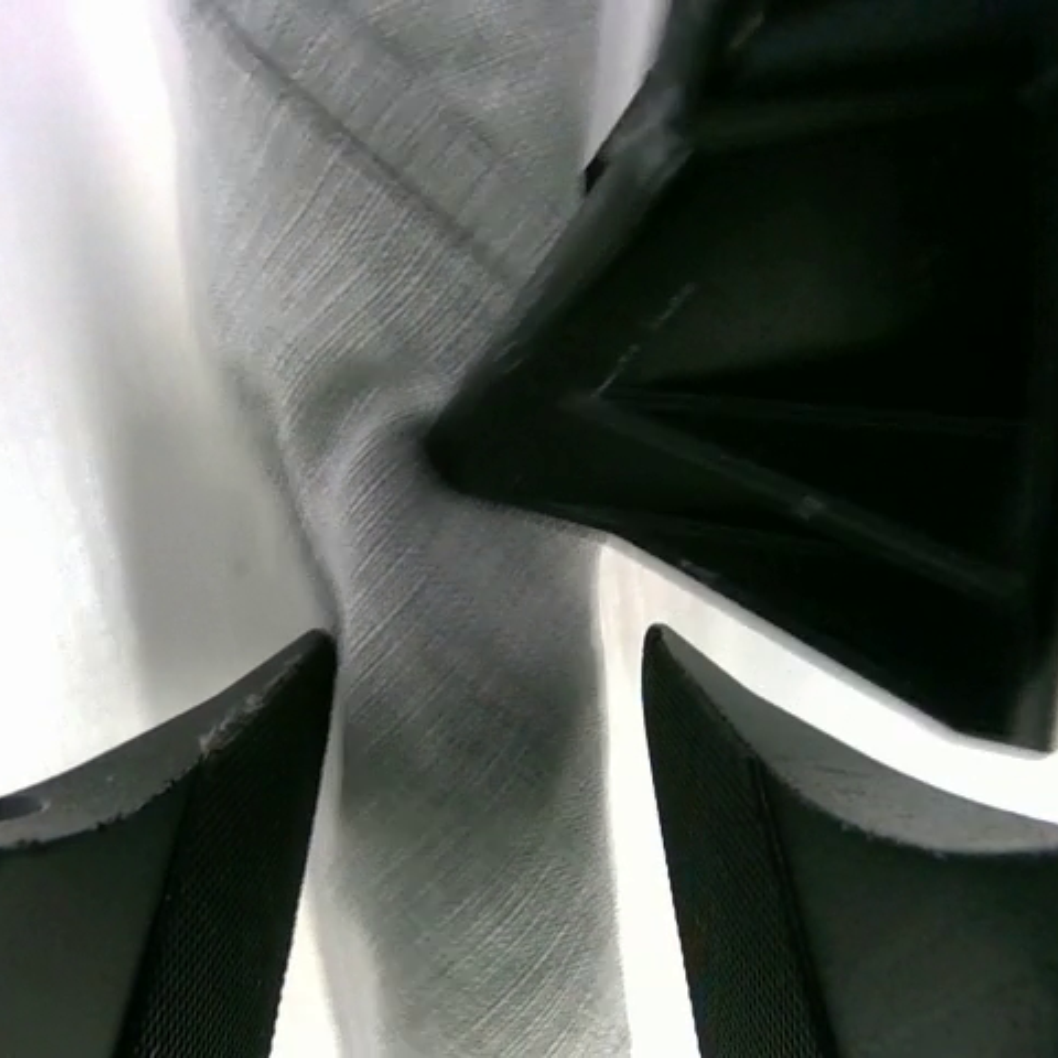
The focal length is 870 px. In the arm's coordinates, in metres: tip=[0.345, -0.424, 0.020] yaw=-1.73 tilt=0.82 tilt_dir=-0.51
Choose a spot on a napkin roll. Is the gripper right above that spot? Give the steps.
Napkin roll: at (455, 664)
Going straight down, the gripper lands at: (476, 640)
Offset right in the image ≈ -0.009 m
Offset up in the image ≈ 0.001 m
Image right, in the arm's axes = (cos(yaw), sin(yaw)) = (cos(-1.73), sin(-1.73)) = (-0.159, -0.987)
Image up, in the arm's axes = (-sin(yaw), cos(yaw)) = (0.987, -0.159)
Move = offset right × image right + offset up × image up = -0.009 × (-0.159, -0.987) + 0.001 × (0.987, -0.159) = (0.002, 0.009) m
New position = tip + move = (0.345, -0.424) + (0.002, 0.009) = (0.347, -0.415) m
Distance to move = √(0.002² + 0.009²) = 0.009 m
Lined up (within 0.02 m)? 0.009 < 0.02, so yes
